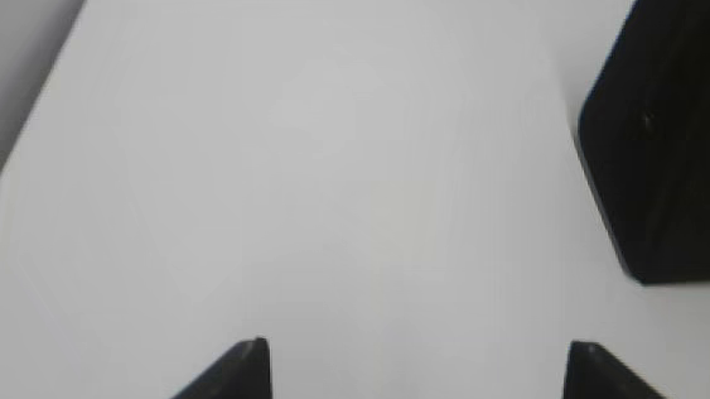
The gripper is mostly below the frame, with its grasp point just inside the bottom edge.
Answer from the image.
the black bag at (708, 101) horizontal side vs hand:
Right.
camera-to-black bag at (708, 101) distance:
32.1 centimeters.
